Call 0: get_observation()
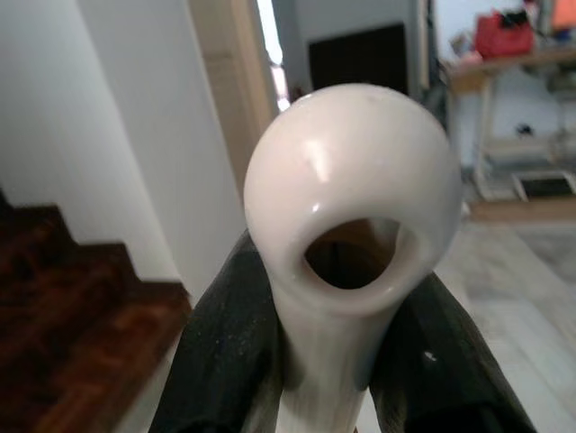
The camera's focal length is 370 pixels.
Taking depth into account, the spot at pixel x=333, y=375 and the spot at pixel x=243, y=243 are 3.0 centimeters apart.
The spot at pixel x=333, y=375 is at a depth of 6.8 centimeters.
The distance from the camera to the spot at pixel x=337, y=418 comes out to 8.2 centimeters.
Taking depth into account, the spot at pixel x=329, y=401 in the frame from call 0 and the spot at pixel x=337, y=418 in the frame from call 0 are 1.0 centimeters apart.
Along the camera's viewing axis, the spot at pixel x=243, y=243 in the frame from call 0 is 7.2 centimeters out.
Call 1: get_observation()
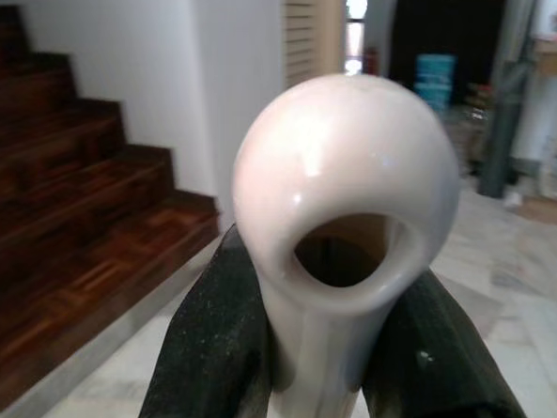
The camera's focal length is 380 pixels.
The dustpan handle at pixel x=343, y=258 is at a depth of 6.0 centimeters.
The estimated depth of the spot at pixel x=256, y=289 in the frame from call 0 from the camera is 6.4 centimeters.
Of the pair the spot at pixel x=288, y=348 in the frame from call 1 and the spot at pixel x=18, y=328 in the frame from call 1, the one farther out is the spot at pixel x=18, y=328 in the frame from call 1.
